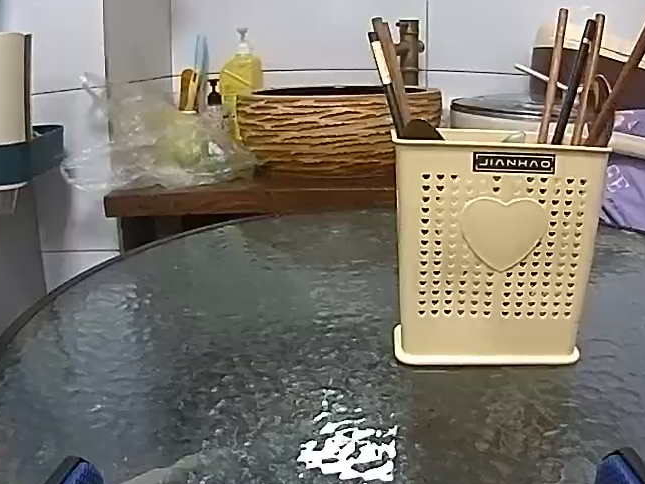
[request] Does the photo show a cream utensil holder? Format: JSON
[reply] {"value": true}
